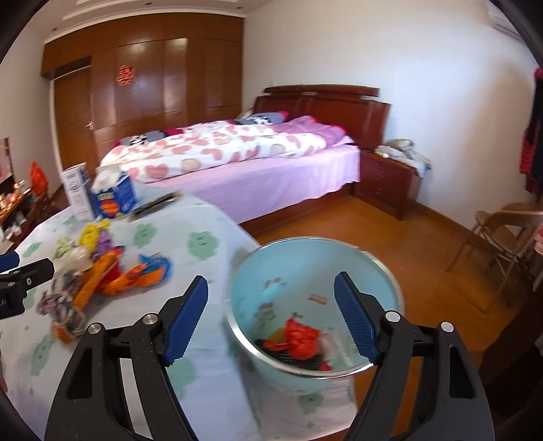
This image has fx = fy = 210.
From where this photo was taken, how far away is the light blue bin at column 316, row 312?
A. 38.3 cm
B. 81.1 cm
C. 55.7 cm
A
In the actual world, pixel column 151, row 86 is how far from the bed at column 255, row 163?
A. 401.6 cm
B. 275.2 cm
B
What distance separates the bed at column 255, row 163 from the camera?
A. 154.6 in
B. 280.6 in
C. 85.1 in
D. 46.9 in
D
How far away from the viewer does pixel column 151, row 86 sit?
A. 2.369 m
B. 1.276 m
A
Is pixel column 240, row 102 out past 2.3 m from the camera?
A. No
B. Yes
B
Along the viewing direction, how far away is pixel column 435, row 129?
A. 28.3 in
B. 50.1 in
B
